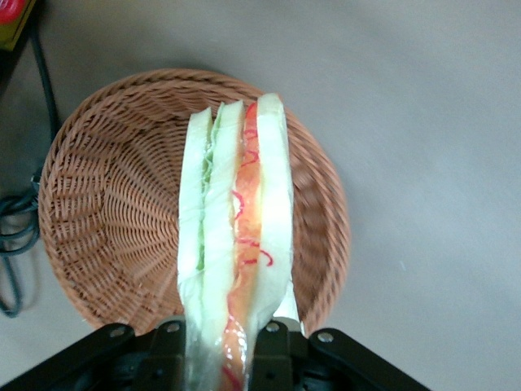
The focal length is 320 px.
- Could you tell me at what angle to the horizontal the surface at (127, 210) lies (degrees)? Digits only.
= 3
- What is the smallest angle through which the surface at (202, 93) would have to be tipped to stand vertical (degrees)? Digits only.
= 31
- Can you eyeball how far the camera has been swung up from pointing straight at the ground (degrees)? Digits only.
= 16
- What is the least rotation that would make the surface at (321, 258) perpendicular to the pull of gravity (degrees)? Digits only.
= 62
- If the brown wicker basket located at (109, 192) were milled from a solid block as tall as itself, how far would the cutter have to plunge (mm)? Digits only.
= 48
